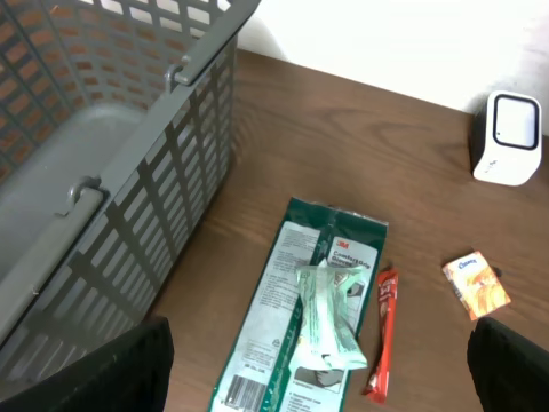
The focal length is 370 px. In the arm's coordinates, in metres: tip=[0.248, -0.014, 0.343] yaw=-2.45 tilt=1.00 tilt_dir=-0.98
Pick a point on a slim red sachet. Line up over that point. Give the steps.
Slim red sachet: at (375, 390)
Going straight down, the gripper lands at: (265, 405)
Error right in the picture ≈ 0.116 m
Error up in the picture ≈ 0.015 m
Picture right, in the arm's axes = (cos(yaw), sin(yaw)) = (cos(-2.45), sin(-2.45)) = (-0.770, -0.638)
Picture up, in the arm's axes = (-sin(yaw), cos(yaw)) = (0.638, -0.770)
Move = error right × picture right + error up × picture up = 0.116 × (-0.770, -0.638) + 0.015 × (0.638, -0.770) = (-0.080, -0.086) m
Goal = tip + move = (0.248, -0.014) + (-0.080, -0.086) = (0.168, -0.100) m
Distance to move = √((-0.080)² + (-0.086)²) = 0.117 m
Lined up to begin with (within 0.02 m)? 0.117 ≥ 0.02, so no
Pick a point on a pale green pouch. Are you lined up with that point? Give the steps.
Pale green pouch: at (327, 348)
Going straight down, the gripper lands at: (265, 405)
Error right in the picture ≈ 0.059 m
Error up in the picture ≈ 0.052 m
Picture right, in the arm's axes = (cos(yaw), sin(yaw)) = (cos(-2.45), sin(-2.45)) = (-0.770, -0.638)
Picture up, in the arm's axes = (-sin(yaw), cos(yaw)) = (0.638, -0.770)
Move = error right × picture right + error up × picture up = 0.059 × (-0.770, -0.638) + 0.052 × (0.638, -0.770) = (-0.012, -0.078) m
Goal = tip + move = (0.248, -0.014) + (-0.012, -0.078) = (0.236, -0.092) m
Distance to move = √((-0.012)² + (-0.078)²) = 0.079 m
Lined up (within 0.02 m)? 0.079 ≥ 0.02, so no
